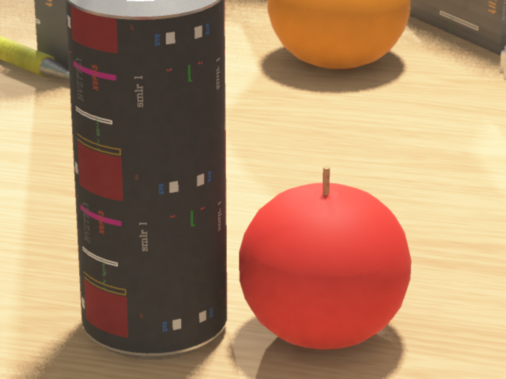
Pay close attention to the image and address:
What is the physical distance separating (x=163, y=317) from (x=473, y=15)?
352mm

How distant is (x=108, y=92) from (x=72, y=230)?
14.8 centimetres

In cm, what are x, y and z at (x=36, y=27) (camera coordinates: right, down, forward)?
(-10.9, -8.2, 86.2)

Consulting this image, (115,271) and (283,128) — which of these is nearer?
(115,271)

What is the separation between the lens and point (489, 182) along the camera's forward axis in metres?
0.741

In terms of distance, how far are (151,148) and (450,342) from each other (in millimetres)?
135

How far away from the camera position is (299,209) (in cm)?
59.2

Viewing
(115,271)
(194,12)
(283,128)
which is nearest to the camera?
(194,12)

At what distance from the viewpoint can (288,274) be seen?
1.917 feet

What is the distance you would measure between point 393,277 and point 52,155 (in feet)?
0.745

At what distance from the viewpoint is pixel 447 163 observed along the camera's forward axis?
75.8 cm

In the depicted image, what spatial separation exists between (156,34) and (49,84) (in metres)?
0.300

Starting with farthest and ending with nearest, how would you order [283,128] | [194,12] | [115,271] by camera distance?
[283,128] > [115,271] > [194,12]

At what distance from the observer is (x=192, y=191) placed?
0.580 meters

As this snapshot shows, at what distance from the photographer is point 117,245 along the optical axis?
0.586 m

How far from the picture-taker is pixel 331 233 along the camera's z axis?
58.4cm

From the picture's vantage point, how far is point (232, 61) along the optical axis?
871 mm

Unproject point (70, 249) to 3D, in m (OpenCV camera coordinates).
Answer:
(-0.073, 0.024, 0.685)

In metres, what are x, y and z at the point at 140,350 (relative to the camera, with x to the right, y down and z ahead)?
(-0.040, 0.057, 0.602)

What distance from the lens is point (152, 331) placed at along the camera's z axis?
23.56 inches

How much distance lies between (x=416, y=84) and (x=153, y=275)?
0.290m

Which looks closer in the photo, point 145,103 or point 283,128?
point 145,103

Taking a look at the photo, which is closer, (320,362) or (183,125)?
(183,125)
